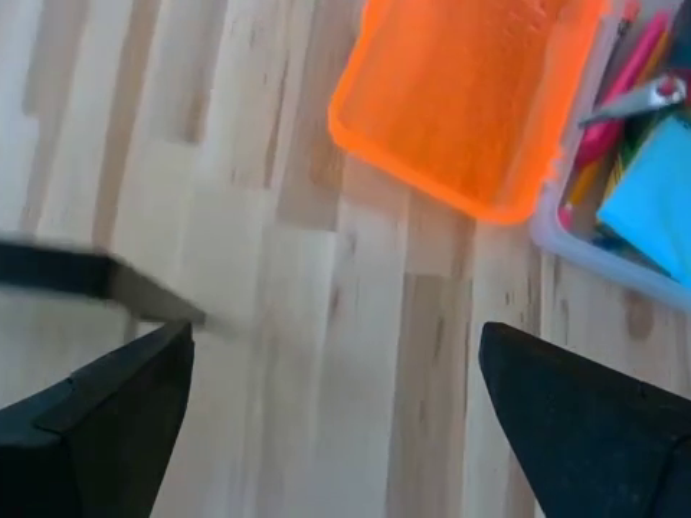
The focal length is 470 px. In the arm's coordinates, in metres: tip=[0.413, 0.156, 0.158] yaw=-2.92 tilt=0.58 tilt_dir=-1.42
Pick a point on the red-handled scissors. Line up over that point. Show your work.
Red-handled scissors: pixel (681, 87)
Spot straight below the gripper: (311, 362)
Offset right in the image ≈ 0.213 m
Offset up in the image ≈ 0.155 m
Image right, in the arm's axes = (cos(yaw), sin(yaw)) = (cos(-2.92), sin(-2.92)) = (-0.976, -0.220)
Image up, in the arm's axes = (-sin(yaw), cos(yaw)) = (0.220, -0.976)
Move = offset right × image right + offset up × image up = 0.213 × (-0.976, -0.220) + 0.155 × (0.220, -0.976) = (-0.174, -0.198) m
Target = tip + move = (0.413, 0.156) + (-0.174, -0.198) = (0.239, -0.042) m
Length of the move = √((-0.174)² + (-0.198)²) = 0.264 m
Lined up to begin with (within 0.02 m)? 0.264 ≥ 0.02, so no
